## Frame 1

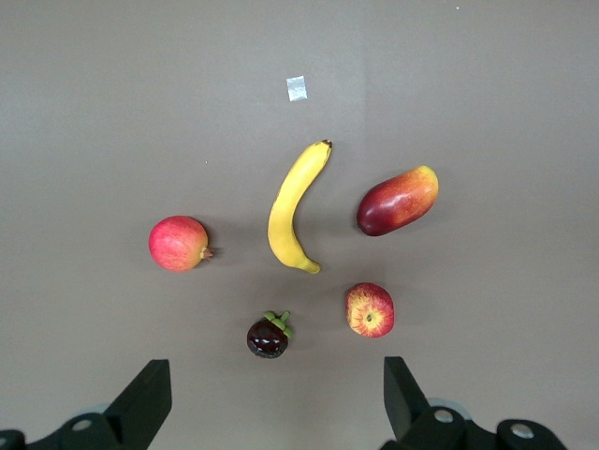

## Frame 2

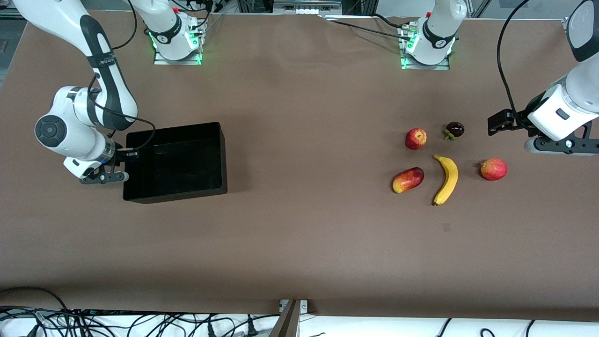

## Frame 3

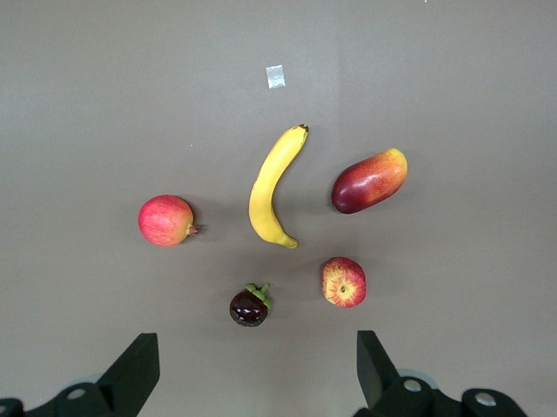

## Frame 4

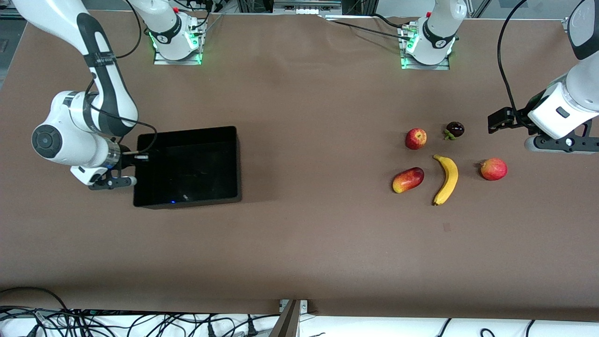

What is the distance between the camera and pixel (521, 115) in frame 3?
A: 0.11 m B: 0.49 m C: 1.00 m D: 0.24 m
B
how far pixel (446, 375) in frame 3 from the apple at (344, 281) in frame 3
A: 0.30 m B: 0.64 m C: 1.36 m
A
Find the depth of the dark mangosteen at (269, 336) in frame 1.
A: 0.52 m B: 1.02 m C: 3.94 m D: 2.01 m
A
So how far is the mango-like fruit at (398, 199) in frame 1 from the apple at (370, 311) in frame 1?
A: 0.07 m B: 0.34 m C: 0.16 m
C
